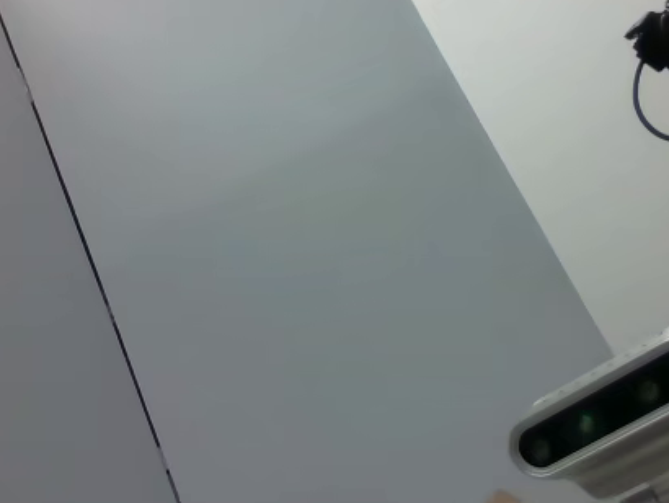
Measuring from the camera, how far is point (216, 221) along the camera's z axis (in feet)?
3.348

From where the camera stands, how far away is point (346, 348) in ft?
3.092

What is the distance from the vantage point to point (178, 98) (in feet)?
3.481

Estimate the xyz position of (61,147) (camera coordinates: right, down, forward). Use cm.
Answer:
(-31.1, -11.8, 111.5)

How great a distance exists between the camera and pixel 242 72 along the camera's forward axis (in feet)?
3.393

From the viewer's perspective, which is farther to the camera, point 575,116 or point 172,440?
point 575,116

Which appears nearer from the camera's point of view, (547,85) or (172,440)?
(172,440)

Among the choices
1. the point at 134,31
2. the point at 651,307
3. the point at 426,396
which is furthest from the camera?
the point at 651,307

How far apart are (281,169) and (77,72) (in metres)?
0.296

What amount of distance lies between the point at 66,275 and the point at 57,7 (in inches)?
13.31

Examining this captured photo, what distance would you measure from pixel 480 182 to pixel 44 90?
53.2cm

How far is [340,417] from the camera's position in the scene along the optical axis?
0.934 metres

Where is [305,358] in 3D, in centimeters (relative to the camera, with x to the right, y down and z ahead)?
(-2.8, 10.3, 95.7)

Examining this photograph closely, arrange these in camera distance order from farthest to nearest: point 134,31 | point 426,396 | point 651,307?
point 651,307 > point 134,31 > point 426,396

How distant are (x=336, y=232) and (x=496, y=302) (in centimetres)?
16.9

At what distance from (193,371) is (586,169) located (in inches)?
65.00

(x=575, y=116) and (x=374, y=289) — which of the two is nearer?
(x=374, y=289)

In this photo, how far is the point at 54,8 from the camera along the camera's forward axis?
1.147 m

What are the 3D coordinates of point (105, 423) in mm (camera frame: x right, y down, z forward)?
(-220, 165, 950)

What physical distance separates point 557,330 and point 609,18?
1938 mm

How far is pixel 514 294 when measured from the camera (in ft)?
2.930

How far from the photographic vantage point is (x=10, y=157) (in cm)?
104.4

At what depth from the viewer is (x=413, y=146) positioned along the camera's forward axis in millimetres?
951
